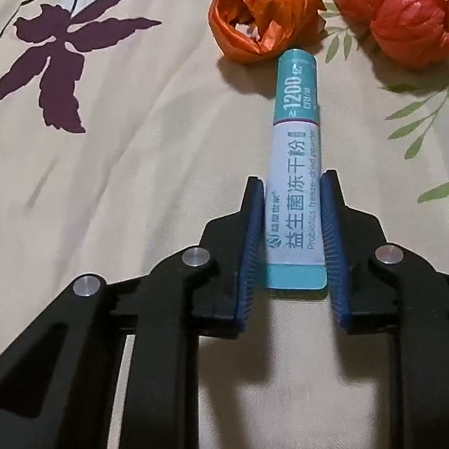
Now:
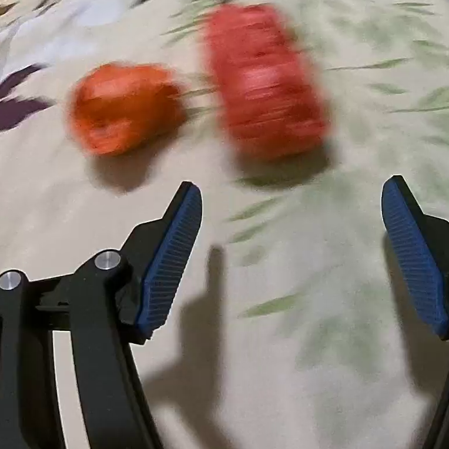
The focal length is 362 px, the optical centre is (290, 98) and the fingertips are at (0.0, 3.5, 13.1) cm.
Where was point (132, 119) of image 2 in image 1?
[284, 25]
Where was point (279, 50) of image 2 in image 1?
out of view
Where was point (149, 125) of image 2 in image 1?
[301, 31]
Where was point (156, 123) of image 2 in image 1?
[301, 33]
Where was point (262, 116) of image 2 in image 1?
[422, 22]
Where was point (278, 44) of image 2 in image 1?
out of view
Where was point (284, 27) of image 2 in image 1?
out of view
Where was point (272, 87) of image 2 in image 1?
out of view
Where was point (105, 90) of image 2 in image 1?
out of view
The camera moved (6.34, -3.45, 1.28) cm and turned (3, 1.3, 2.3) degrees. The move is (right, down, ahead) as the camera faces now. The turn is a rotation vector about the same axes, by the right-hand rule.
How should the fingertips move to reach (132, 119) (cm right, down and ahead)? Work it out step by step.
Match in image 1: (284, 25)
Lens distortion: too large to triangulate
Depth by eye ~ 14.6 cm
Right of the camera ~ -6.9 cm
Down from the camera ~ 0.9 cm
Offset = (right, down, depth) - fingertips = (-6.9, 0.9, 14.6) - (0.0, 3.5, 13.1) = (-6.9, -2.6, 1.5) cm
Between the fingers? no
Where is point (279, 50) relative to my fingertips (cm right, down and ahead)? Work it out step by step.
Match in image 1: out of view, so can't triangulate
Depth by eye ~ 14.7 cm
Right of the camera = (x - centre x) * depth / focal length = (279 - 290) * 14.7 / 362 = -0.4 cm
Down from the camera = (y - centre y) * depth / focal length = (50 - 98) * 14.7 / 362 = -1.9 cm
Offset = (right, down, depth) - fingertips = (-0.4, -1.9, 14.7) - (0.0, 3.5, 13.1) = (-0.4, -5.4, 1.6) cm
Between the fingers? no
